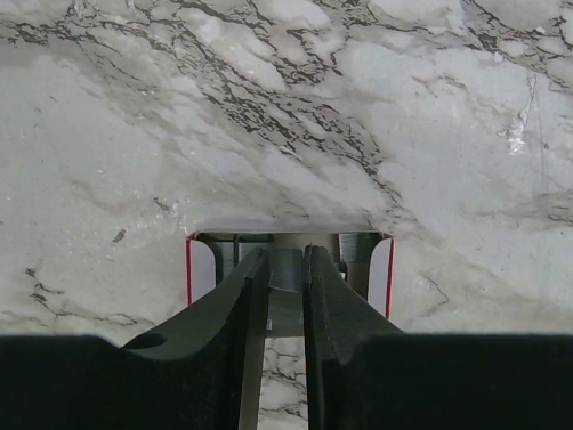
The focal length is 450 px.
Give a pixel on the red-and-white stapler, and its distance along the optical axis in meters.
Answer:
[380, 273], 0.160 meters

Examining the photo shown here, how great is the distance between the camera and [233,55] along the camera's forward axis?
0.496 ft

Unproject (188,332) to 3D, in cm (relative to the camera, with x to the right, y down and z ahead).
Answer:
(-1.7, 2.1, 8.1)

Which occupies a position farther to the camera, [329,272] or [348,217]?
[348,217]

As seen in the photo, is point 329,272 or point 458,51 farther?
point 458,51

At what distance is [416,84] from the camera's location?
0.15 m

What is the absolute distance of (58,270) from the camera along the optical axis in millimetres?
169

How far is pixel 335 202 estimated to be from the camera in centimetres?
16.5

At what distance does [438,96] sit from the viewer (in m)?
0.16

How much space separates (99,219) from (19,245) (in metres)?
0.03

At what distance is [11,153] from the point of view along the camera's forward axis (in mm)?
158

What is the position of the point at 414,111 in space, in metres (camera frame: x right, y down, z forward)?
(0.046, -0.037, 0.157)

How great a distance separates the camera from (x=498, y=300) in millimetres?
177

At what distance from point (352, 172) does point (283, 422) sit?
0.354 feet

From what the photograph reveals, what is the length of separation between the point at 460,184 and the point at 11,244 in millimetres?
166

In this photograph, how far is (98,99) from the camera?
154 mm

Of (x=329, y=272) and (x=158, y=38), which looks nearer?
(x=329, y=272)
